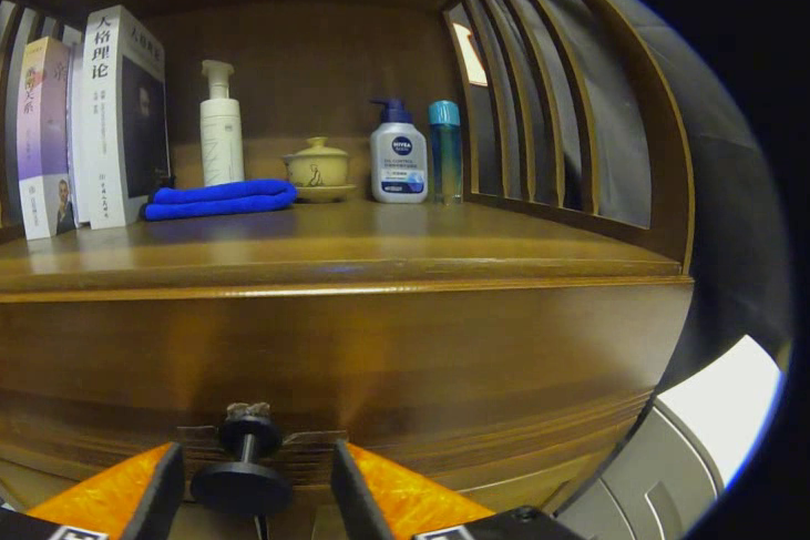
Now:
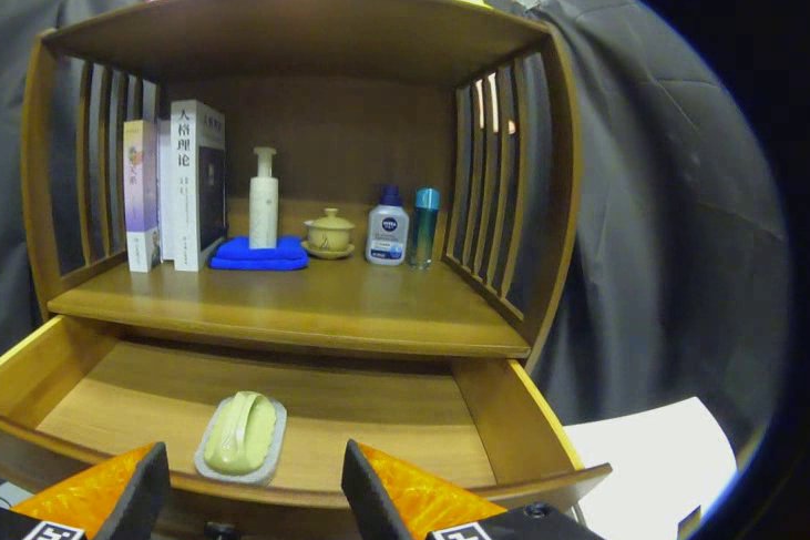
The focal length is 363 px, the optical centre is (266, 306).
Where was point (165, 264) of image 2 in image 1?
[81, 228]
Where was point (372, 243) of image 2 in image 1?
[382, 173]
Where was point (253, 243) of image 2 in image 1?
[209, 182]
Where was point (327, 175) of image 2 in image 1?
[304, 109]
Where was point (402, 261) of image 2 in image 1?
[426, 195]
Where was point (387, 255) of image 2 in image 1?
[404, 188]
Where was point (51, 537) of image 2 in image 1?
on the gripper
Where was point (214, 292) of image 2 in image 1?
[142, 240]
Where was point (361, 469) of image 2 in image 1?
on the gripper
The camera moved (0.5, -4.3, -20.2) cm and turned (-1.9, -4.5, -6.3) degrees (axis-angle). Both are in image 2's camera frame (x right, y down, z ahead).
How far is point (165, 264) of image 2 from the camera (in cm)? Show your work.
In image 1: (81, 228)
Lens distortion: too large to triangulate
Depth ≈ 53.3 cm
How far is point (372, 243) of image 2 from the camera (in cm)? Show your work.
In image 1: (382, 173)
Lens distortion: too large to triangulate
Depth ≈ 54.6 cm
